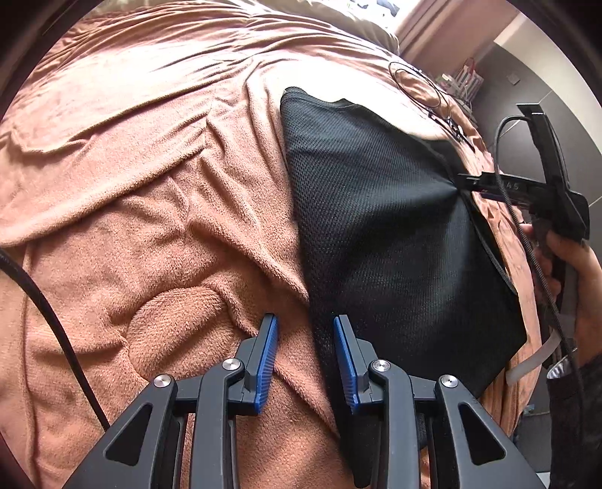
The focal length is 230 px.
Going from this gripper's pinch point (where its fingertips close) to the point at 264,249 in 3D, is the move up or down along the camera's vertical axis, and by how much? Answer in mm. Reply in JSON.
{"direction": "up", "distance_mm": 40}

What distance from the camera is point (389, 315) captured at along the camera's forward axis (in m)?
0.129

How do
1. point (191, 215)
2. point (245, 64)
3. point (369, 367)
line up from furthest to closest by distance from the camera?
point (245, 64) → point (191, 215) → point (369, 367)

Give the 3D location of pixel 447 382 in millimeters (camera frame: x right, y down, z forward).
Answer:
(52, 44, 63)

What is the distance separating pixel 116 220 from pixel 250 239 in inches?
3.18

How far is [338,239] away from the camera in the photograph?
0.432 feet

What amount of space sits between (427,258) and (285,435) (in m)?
0.156

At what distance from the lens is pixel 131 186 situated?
0.103 meters

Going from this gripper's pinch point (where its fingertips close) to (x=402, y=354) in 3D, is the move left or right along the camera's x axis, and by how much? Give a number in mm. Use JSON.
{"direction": "right", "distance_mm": 61}

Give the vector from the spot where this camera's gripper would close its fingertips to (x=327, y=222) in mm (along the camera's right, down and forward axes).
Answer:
(15, -57, 4)

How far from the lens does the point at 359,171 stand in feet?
0.552

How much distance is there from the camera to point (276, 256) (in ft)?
0.392

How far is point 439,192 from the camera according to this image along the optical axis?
0.206 meters

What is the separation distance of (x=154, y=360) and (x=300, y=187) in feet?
0.416

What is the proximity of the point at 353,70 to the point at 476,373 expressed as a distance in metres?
0.512

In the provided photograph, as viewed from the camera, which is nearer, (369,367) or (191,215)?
(369,367)

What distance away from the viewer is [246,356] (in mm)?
84

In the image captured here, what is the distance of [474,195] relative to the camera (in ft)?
0.919

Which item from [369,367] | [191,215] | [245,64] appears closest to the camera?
[369,367]

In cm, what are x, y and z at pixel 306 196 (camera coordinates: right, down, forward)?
(0.2, -4.0, 13.9)

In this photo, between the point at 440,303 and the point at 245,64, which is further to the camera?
the point at 245,64

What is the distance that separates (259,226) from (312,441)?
121 millimetres

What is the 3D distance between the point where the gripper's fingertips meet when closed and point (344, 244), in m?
0.051

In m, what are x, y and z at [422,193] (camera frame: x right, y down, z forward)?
(0.113, -0.063, 0.190)

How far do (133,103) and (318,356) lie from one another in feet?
0.839

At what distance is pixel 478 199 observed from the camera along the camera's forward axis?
28.3cm

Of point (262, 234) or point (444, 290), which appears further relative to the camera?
point (444, 290)
